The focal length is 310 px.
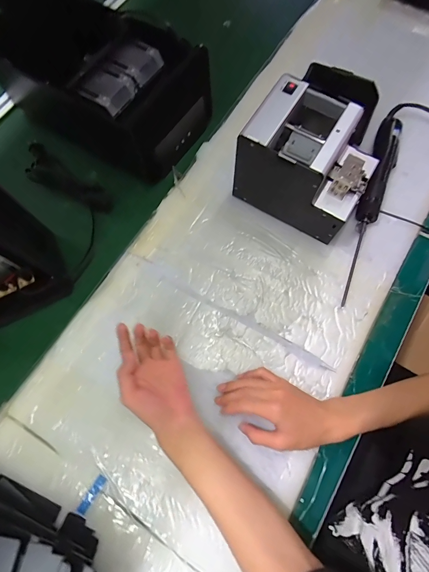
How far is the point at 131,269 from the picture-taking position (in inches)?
19.58

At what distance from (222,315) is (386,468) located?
28.2cm

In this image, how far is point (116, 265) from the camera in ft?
1.659

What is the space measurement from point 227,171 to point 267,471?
466 millimetres

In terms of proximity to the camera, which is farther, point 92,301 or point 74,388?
point 92,301

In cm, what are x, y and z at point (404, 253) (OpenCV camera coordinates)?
(30.5, -5.3, 50.3)

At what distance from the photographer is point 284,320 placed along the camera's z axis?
18.57 inches

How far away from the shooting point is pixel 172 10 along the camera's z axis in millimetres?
1048

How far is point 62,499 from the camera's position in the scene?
0.400 metres

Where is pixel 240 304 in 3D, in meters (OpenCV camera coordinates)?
(0.039, 0.029, 0.479)

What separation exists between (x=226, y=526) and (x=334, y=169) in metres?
0.485

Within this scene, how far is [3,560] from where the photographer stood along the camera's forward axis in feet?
1.079

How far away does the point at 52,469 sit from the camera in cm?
41.2

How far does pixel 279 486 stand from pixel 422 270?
39.0 cm

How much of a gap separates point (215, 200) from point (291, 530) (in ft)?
1.543

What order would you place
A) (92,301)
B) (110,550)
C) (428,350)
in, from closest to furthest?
(110,550)
(92,301)
(428,350)

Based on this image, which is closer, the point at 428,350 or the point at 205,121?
the point at 205,121

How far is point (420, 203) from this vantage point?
1.878 ft

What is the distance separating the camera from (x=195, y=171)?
1.793 feet

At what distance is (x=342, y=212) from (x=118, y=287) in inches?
13.78

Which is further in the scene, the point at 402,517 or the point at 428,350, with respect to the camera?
the point at 428,350

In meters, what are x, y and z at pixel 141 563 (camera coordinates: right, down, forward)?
(-0.088, 0.336, 0.379)

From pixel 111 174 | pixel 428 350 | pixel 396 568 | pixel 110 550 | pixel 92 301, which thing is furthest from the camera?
pixel 428 350
